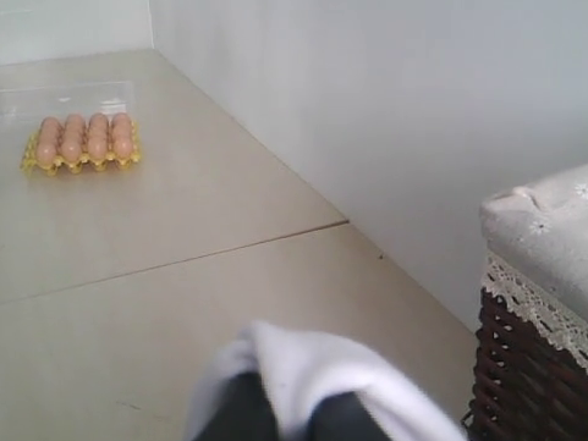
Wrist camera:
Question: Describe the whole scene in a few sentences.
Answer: The view looks along a beige tiled surface beside a plain pale wall. Brown eggs rest in a yellow tray at the upper left, with clear plastic behind them, and a dark woven basket with a white lace-trimmed cloth stands at the right. Something white and dark is out of focus at the bottom of the frame.

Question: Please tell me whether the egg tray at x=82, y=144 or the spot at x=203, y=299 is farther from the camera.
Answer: egg tray at x=82, y=144

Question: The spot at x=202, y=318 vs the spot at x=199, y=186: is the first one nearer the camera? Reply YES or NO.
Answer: YES

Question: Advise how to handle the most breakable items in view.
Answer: Lift the eggs gently, keeping their tray level and not squeezing the shells.

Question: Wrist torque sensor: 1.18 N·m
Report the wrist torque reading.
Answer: The wrist torque reads 1.18 N·m.

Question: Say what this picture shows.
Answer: A yellow tray of brown eggs sits on a beige tiled surface, with a dark wicker basket at the right and a blurry white and dark object in the foreground.

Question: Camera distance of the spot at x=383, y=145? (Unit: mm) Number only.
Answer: 888

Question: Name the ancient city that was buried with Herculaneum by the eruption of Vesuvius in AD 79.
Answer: Pompeii

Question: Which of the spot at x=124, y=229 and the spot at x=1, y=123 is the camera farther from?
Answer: spot at x=1, y=123

